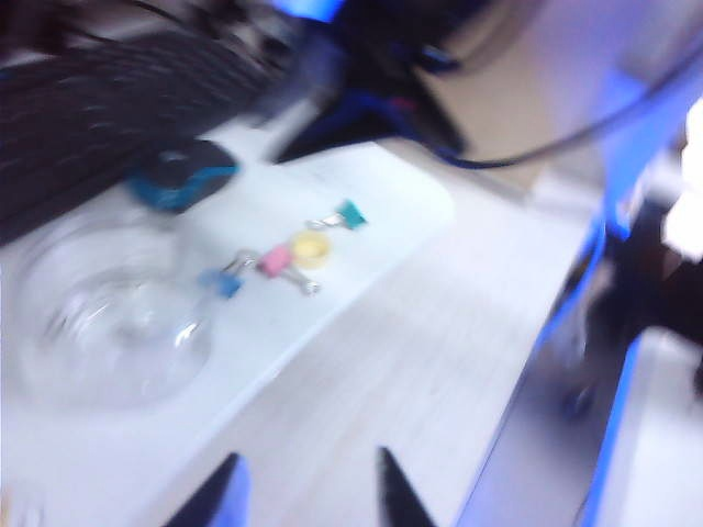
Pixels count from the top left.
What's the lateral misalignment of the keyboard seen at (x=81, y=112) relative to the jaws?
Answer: 0.224 m left
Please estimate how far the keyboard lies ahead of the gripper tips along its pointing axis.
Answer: 0.356 m
